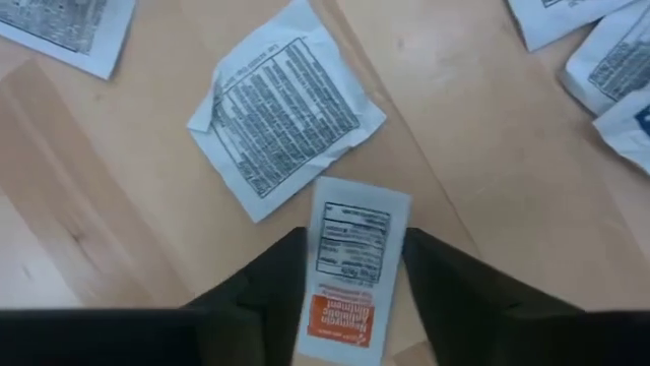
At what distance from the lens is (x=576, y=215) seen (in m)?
0.079

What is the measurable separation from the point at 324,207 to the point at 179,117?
4.2 cm

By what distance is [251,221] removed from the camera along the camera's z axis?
8.3 centimetres

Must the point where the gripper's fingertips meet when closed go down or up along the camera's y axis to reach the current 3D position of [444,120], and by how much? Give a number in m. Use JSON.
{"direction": "up", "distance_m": 0.034}

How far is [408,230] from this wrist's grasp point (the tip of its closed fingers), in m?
0.027

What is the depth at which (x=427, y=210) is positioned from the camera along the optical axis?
83 mm

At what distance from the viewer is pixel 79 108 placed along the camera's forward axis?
3.24 inches

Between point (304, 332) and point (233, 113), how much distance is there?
6.1cm

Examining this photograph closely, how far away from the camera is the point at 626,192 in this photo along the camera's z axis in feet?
0.261

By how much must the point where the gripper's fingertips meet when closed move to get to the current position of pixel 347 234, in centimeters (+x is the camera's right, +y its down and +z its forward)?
(-0.5, -0.6, -2.4)

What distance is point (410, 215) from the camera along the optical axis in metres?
0.084

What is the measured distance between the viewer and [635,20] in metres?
0.074

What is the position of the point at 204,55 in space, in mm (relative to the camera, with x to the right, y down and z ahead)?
(-29, -31, 79)

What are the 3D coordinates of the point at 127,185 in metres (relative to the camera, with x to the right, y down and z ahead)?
(-0.050, 0.000, 0.083)

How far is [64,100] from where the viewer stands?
82 mm

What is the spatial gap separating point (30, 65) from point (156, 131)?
0.036 metres

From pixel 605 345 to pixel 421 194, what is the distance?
4.8 centimetres

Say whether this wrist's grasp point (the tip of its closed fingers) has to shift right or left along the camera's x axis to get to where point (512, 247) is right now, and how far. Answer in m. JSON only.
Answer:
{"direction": "right", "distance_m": 0.035}

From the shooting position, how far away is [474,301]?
0.066m

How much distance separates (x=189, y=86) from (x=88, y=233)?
4.7cm

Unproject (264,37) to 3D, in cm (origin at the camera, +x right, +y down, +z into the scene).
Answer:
(-1.4, -3.5, 7.8)

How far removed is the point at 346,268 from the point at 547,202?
0.170ft
